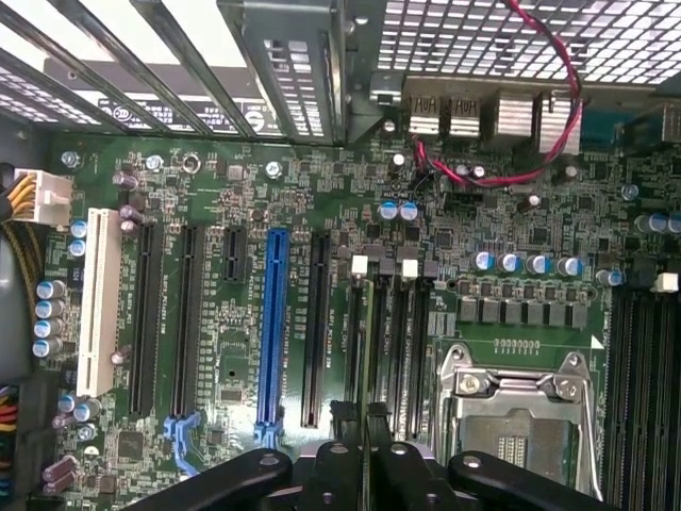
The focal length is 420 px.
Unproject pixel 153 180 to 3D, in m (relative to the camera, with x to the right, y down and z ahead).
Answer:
(-0.091, -0.039, 0.203)

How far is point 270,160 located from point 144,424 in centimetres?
14.2

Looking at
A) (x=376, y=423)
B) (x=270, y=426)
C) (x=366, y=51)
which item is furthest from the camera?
(x=270, y=426)

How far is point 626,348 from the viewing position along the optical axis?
0.196 meters

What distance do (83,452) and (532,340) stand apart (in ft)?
0.734

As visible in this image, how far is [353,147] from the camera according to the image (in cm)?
20.2

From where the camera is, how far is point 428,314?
19.8cm

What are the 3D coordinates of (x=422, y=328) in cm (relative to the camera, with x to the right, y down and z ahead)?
(3.9, 3.2, 19.8)

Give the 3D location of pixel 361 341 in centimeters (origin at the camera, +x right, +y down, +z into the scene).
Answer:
(1.0, 3.8, 19.9)

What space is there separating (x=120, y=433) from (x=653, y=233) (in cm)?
27.4

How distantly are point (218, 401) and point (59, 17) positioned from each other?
16.2cm

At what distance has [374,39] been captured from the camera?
142 millimetres

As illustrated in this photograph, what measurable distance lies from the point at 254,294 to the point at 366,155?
86mm

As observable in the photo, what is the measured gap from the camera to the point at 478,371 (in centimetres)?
19.7

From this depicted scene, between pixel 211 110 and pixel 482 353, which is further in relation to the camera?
pixel 482 353

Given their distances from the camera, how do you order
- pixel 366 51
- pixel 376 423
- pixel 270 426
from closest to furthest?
pixel 376 423 → pixel 366 51 → pixel 270 426

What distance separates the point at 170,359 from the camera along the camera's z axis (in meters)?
0.201

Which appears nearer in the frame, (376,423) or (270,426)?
(376,423)

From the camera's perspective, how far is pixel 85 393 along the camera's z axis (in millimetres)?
187

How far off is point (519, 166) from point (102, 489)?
9.97 inches

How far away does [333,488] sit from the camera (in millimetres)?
82

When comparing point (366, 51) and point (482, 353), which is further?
point (482, 353)

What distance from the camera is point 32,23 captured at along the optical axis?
0.361ft
